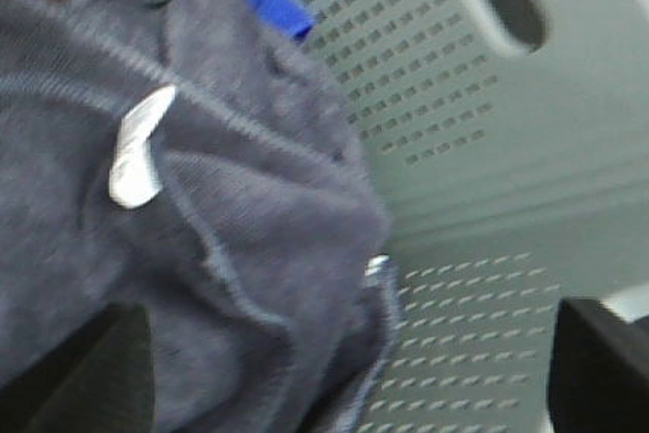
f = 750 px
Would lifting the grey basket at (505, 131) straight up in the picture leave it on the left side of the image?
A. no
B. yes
A.

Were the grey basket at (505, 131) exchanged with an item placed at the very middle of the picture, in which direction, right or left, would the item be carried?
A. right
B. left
A.

